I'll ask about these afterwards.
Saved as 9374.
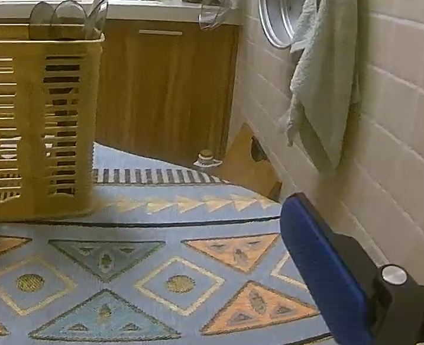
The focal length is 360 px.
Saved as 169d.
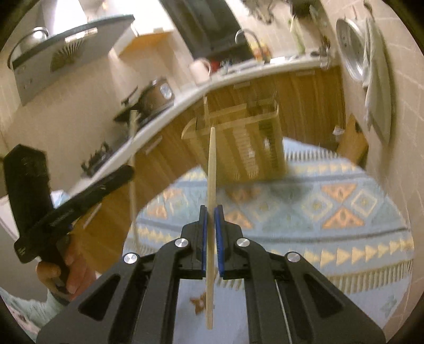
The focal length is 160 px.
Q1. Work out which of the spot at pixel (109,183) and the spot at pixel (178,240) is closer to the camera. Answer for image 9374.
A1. The spot at pixel (178,240) is closer to the camera.

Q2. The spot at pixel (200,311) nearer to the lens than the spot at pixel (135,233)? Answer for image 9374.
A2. Yes.

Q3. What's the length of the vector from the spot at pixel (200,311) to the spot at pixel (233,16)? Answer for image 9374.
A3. Close to 1.067 m.

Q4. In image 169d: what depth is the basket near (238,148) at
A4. Close to 0.301 m.

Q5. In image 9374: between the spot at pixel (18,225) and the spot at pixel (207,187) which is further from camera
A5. The spot at pixel (207,187) sits farther back.

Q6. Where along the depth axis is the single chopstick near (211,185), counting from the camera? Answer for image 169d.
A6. I'd say 0.137 m.

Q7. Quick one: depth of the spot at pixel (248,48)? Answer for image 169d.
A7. Its depth is about 1.331 m.

